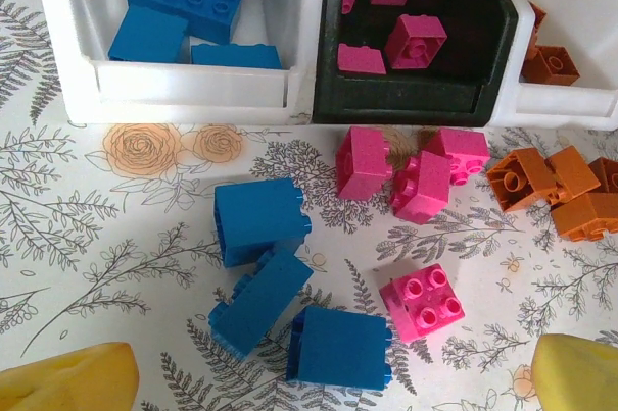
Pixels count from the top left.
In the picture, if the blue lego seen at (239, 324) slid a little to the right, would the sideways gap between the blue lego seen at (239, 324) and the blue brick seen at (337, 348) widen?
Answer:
no
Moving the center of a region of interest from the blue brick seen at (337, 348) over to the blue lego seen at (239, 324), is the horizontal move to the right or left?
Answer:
left
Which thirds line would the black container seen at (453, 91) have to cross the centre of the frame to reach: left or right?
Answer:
left
